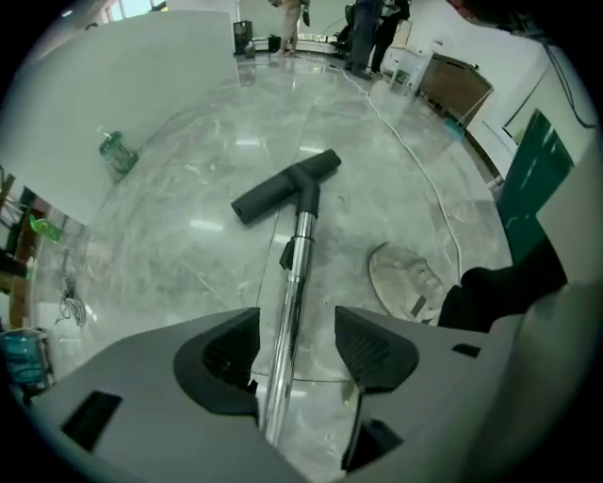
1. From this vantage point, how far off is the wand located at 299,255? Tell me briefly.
Roughly 0.213 meters from the viewpoint.
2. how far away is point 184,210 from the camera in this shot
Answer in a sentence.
The camera is 0.266 meters from point 184,210.
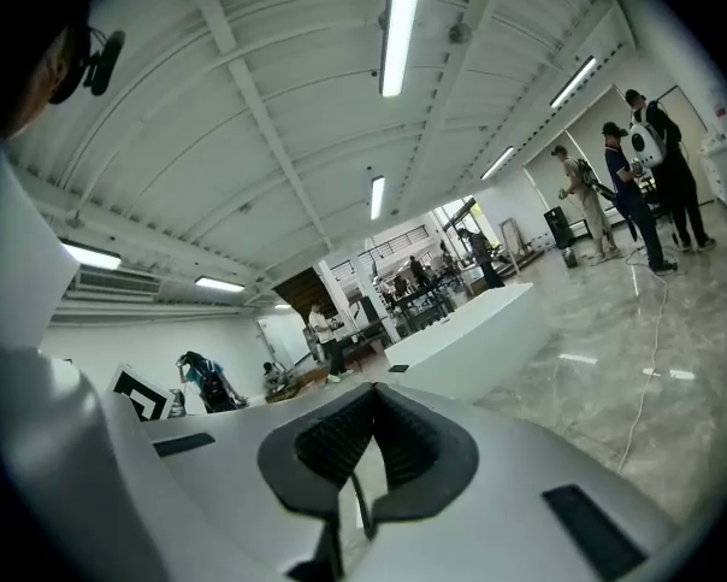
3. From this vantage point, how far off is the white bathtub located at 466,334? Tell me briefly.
Roughly 1.172 meters from the viewpoint.
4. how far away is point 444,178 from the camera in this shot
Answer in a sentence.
The camera is 3.594 meters from point 444,178.
